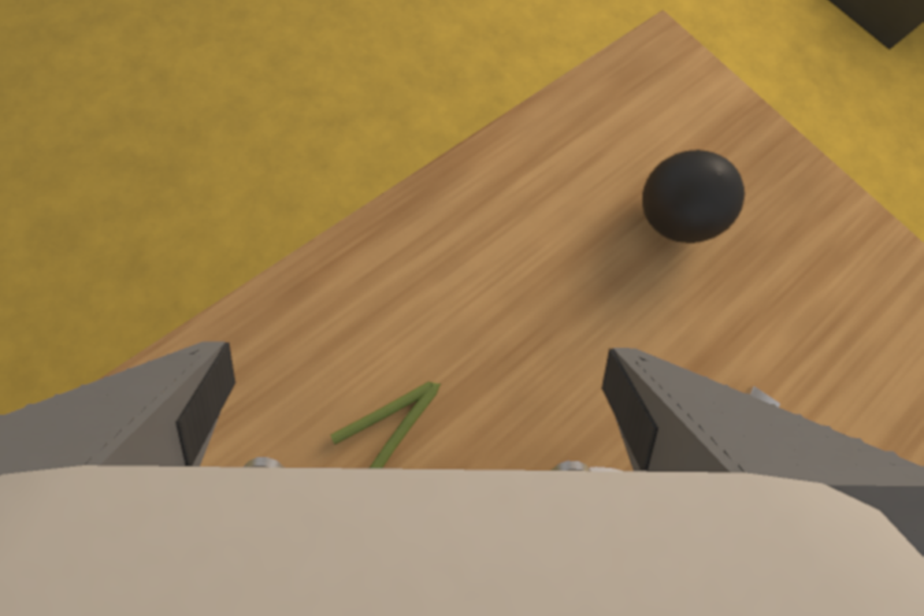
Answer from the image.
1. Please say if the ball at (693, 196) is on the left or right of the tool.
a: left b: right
b
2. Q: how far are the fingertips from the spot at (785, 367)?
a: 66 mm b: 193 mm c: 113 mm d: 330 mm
b
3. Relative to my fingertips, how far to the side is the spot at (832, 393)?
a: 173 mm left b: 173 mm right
b
